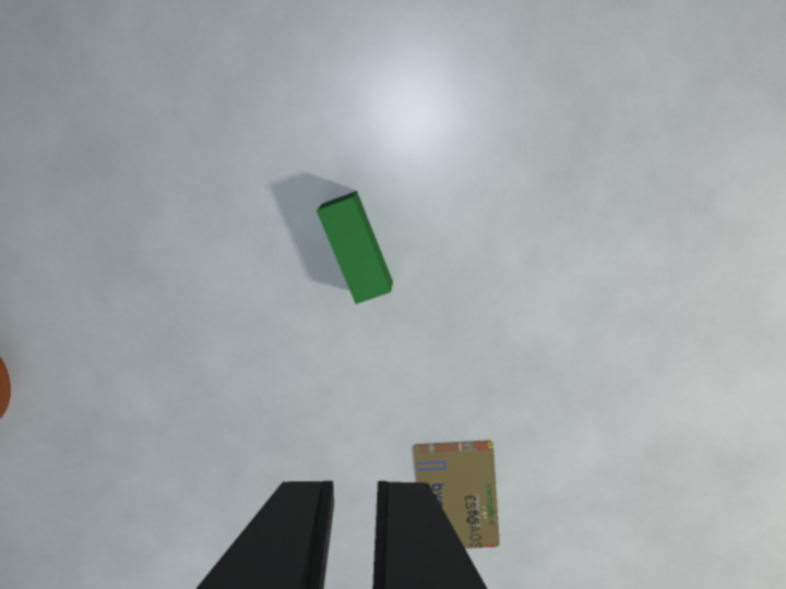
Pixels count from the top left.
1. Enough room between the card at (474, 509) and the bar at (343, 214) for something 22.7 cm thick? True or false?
false
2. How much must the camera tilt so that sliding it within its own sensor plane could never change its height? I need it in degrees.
20 deg
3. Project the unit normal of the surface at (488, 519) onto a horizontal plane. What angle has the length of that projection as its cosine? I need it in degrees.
90 deg
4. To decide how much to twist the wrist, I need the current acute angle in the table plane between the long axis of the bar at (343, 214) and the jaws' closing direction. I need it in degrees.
69 deg
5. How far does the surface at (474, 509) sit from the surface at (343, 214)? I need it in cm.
22.9 cm
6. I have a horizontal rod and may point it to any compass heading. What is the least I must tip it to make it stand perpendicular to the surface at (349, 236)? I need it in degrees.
90 deg
